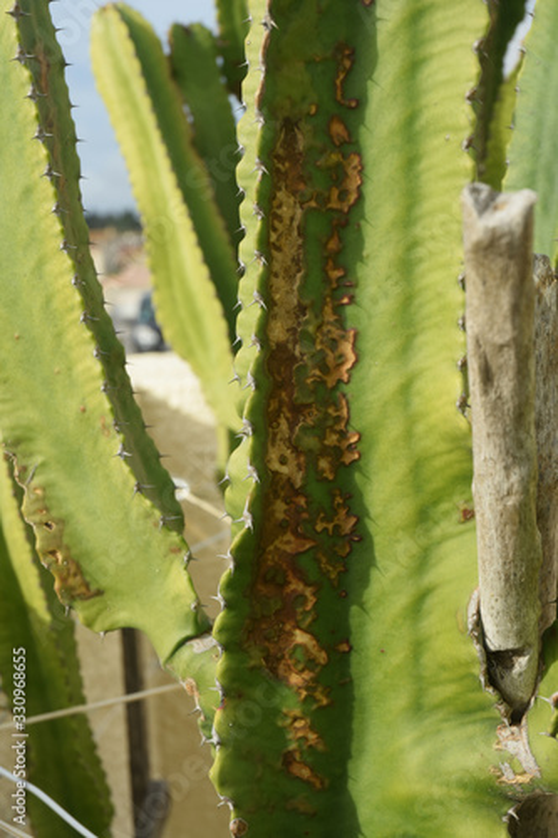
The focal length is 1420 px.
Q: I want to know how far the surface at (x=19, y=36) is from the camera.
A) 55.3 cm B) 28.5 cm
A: A) 55.3 cm
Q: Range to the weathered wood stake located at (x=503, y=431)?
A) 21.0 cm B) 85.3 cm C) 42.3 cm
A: C) 42.3 cm
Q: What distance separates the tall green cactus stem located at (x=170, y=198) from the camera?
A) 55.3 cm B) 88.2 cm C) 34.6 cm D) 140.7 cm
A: B) 88.2 cm
